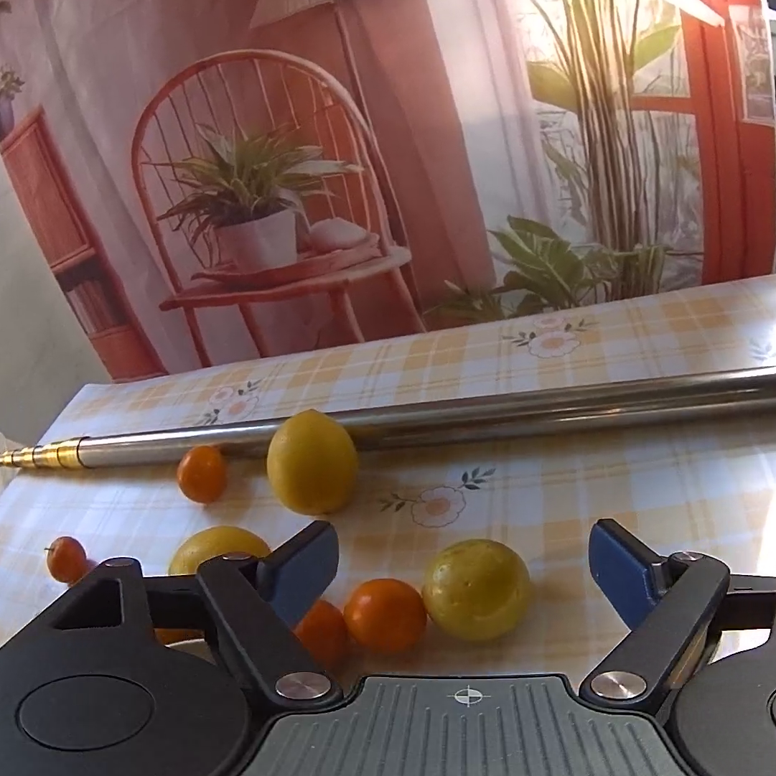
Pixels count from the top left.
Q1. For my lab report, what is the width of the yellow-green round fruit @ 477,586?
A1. Close to 4.5 cm.

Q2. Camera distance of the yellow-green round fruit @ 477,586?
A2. 21.1 cm, roughly.

